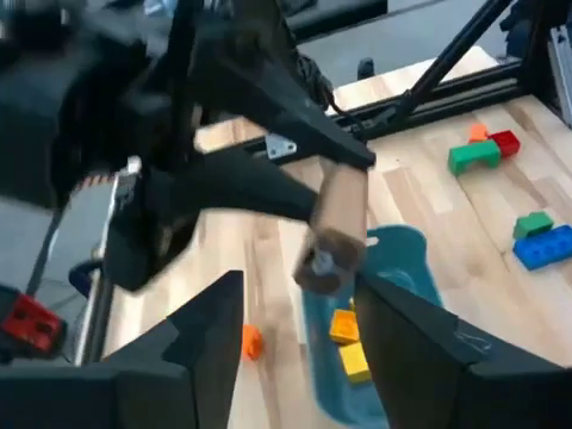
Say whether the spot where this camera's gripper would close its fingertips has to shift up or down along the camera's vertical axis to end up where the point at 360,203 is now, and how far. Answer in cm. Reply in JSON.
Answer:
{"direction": "up", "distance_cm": 2.4}

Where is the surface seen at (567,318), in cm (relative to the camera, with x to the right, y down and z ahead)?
(29.7, 11.0, 42.0)

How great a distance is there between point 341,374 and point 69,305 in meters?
1.678

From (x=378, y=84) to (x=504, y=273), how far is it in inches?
17.45

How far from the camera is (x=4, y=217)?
7.507 ft

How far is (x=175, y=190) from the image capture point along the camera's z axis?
0.167m

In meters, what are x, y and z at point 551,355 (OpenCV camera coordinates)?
(0.268, 0.143, 0.401)

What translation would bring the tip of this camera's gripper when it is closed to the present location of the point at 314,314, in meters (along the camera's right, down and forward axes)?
(0.027, 0.092, 0.328)

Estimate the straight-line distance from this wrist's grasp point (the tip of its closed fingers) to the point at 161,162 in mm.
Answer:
93

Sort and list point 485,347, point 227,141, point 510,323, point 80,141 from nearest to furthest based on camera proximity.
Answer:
1. point 485,347
2. point 80,141
3. point 510,323
4. point 227,141

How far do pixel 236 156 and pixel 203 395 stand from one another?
0.141 metres

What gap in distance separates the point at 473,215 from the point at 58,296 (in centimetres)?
185.3

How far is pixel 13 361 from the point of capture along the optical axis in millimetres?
1575

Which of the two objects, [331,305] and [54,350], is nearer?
[331,305]

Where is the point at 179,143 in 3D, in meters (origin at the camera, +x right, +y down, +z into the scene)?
(-0.047, -0.031, 0.168)

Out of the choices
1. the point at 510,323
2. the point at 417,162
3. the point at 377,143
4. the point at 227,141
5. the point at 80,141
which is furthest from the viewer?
the point at 227,141

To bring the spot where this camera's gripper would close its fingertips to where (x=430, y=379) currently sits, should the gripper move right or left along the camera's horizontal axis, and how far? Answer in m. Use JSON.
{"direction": "right", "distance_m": 0.020}

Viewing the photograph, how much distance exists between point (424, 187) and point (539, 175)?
148 millimetres

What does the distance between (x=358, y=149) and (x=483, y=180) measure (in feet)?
1.577

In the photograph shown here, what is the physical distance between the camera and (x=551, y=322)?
422mm

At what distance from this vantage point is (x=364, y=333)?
0.097 m

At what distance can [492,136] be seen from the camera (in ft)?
1.904

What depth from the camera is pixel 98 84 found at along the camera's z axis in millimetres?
138

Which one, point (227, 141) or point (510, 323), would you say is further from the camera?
point (227, 141)

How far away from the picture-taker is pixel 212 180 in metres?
0.168

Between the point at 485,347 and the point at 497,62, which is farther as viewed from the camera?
the point at 497,62

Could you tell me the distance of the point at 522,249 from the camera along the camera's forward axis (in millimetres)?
468
